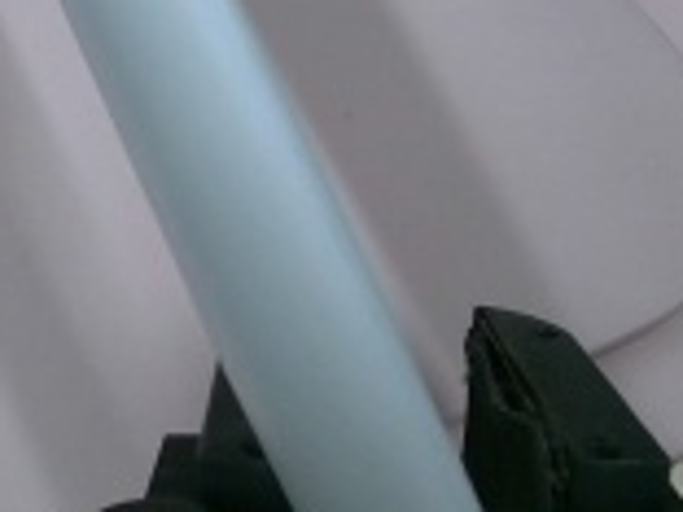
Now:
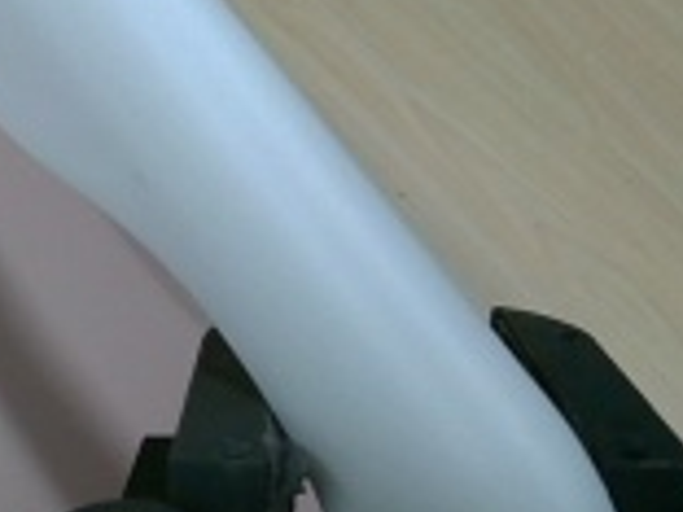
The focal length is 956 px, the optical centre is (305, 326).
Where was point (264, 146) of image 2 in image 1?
moved
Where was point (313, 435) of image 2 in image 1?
moved
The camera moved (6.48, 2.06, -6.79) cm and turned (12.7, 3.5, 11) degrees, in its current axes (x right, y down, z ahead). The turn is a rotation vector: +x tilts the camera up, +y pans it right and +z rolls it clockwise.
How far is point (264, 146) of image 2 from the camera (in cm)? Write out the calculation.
Match in image 1: it moved, so can't triangulate
Depth by eye ≈ 8.0 cm
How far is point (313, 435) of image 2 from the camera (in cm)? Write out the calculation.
Match in image 1: it moved, so can't triangulate
Depth by eye ≈ 8.1 cm
